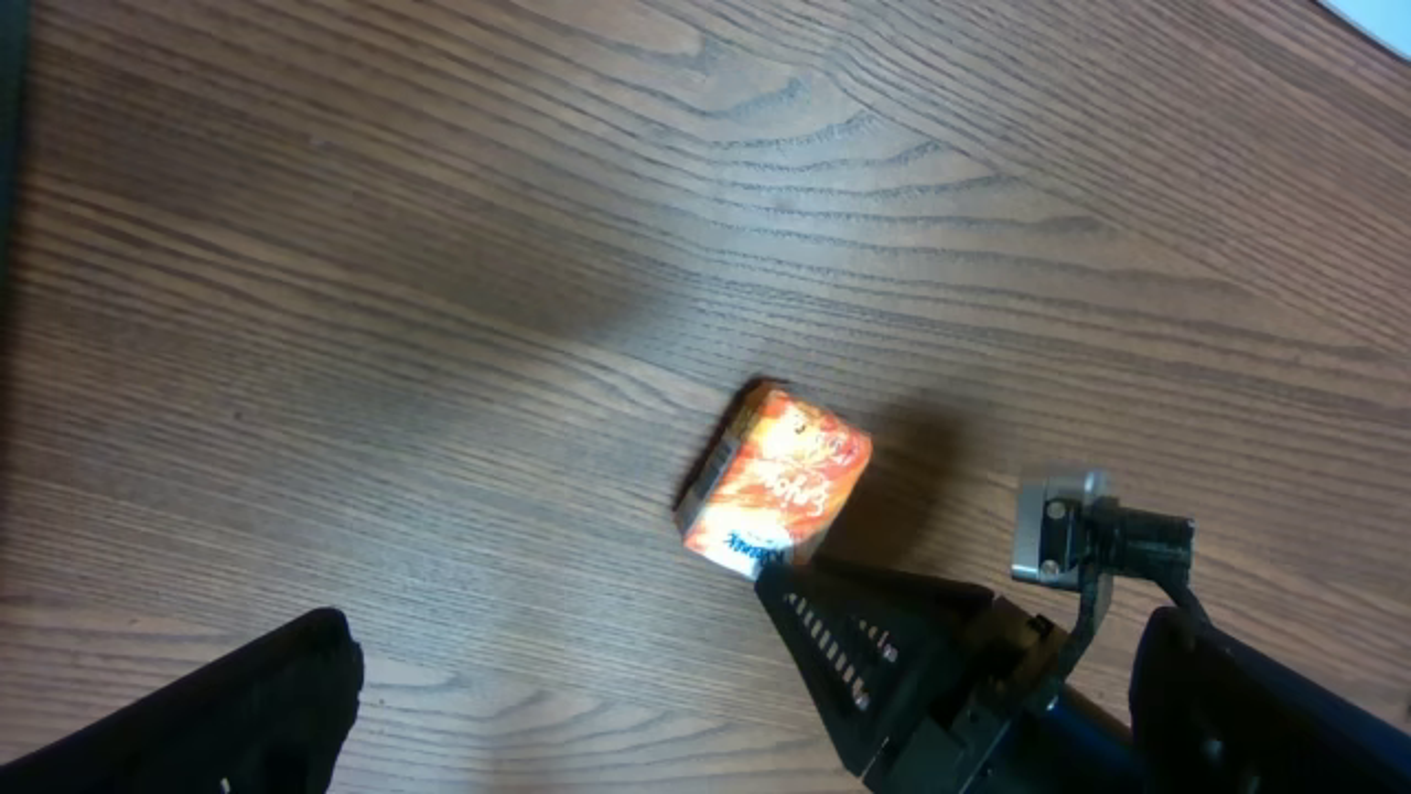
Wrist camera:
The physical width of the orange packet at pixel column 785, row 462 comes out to 5.8 cm.
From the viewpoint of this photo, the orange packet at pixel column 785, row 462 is 28.4 cm away.
